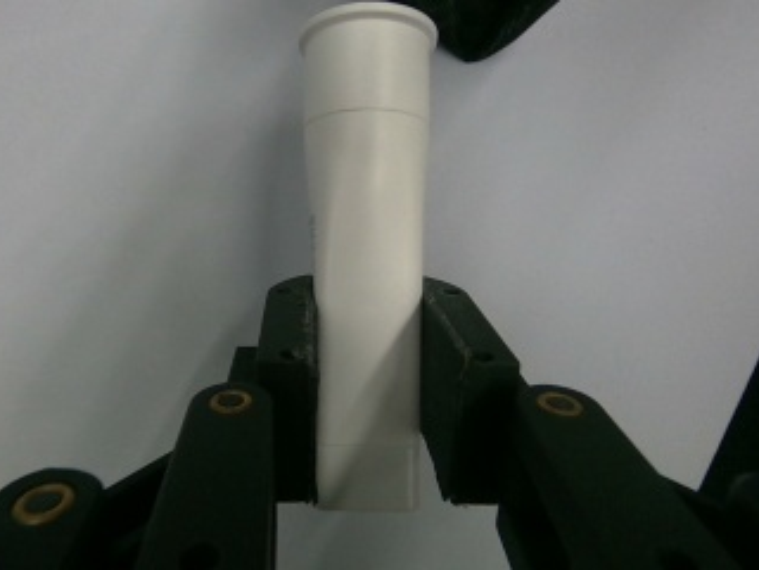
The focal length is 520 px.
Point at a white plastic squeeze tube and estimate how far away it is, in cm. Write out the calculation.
Pixel: (366, 224)
Edges: (316, 256), (421, 256)
Size in pixels = 421 - 316 = 105 px
Actual size ~ 1.9 cm
Depth = focal length * actual size / size in pixels = 520 * 1.9 / 105 = 9.4 cm
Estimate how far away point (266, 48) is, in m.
0.138
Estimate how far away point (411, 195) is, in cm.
9.4
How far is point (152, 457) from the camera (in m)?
0.132
